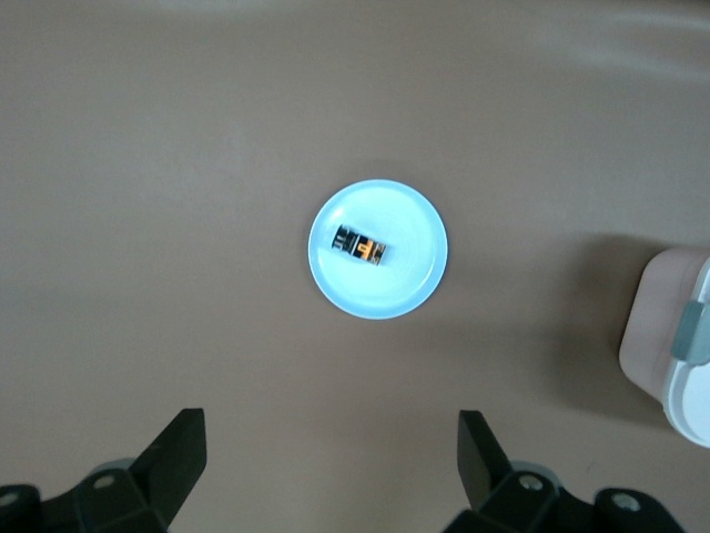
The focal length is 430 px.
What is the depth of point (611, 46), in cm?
56.1
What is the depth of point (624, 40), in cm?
56.0
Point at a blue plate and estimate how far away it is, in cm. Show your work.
Pixel: (383, 210)
Edges: (328, 200), (426, 298)
Size in the image = sqrt((426 - 328)^2 + (298 - 200)^2) = 139 px
True size ≈ 18.8 cm
Depth = focal length * true size / size in the image = 430 * 18.8 / 139 = 58.2 cm
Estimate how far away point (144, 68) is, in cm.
57.2
